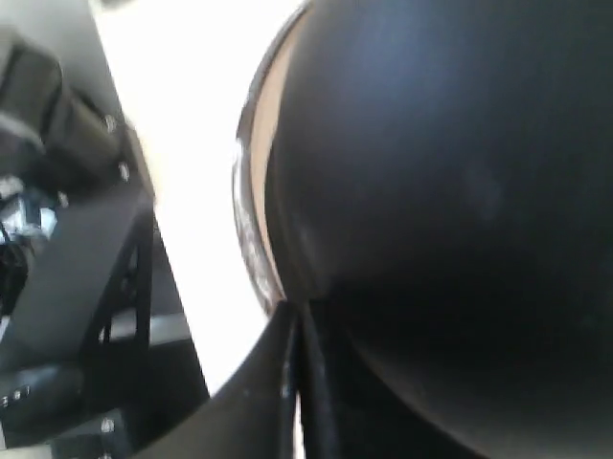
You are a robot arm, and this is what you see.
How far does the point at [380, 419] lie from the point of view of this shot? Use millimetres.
69 mm
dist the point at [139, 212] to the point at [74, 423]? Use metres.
0.23 m
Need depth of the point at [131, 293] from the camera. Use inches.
23 in
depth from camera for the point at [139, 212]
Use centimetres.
51 cm
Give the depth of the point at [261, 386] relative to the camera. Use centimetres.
8 cm
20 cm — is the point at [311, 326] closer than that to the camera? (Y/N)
Y
